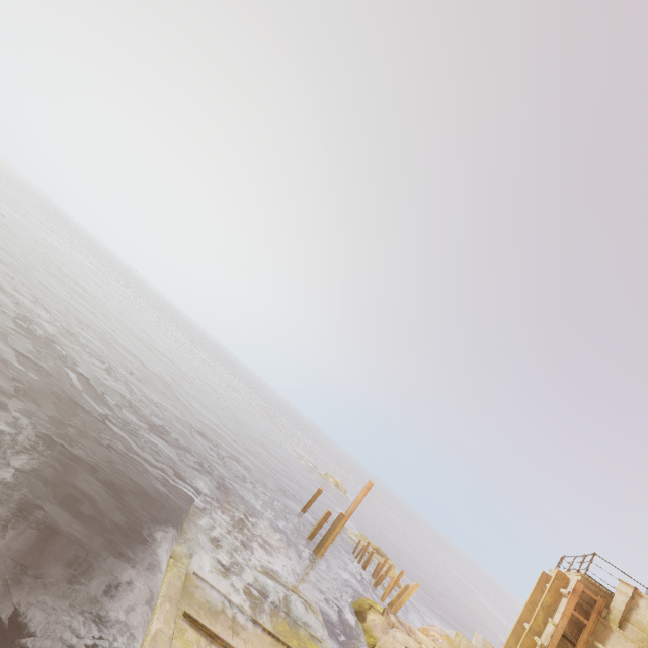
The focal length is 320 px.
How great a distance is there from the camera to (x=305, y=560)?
19.8m

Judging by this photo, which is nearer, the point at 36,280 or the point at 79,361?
the point at 79,361

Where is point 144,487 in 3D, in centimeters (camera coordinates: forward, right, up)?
(1373, -762, -693)

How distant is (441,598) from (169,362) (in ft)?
156

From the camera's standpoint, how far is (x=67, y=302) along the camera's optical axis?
31484 millimetres

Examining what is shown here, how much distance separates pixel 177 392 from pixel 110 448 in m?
19.3

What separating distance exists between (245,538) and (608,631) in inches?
560

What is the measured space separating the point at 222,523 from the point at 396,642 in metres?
8.94

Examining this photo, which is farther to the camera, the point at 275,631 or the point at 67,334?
the point at 67,334

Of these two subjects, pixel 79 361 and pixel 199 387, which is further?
pixel 199 387

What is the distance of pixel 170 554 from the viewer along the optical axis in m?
9.93

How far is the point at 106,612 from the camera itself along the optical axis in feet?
24.6

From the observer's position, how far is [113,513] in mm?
11016

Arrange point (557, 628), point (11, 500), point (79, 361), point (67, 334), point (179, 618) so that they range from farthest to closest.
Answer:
point (67, 334), point (79, 361), point (557, 628), point (11, 500), point (179, 618)

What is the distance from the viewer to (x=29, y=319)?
67.4 feet

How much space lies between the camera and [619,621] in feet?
37.9

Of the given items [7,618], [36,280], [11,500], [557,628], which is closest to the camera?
[7,618]

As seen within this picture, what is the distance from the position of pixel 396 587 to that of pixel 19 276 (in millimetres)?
40418

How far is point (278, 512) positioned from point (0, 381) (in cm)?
1862

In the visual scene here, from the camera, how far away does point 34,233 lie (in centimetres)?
5675

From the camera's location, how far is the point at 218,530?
13.4 m

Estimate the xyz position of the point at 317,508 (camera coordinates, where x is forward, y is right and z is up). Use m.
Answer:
(34.12, -0.69, -19.46)

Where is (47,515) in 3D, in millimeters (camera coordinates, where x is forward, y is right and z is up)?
(8992, -7686, -5325)
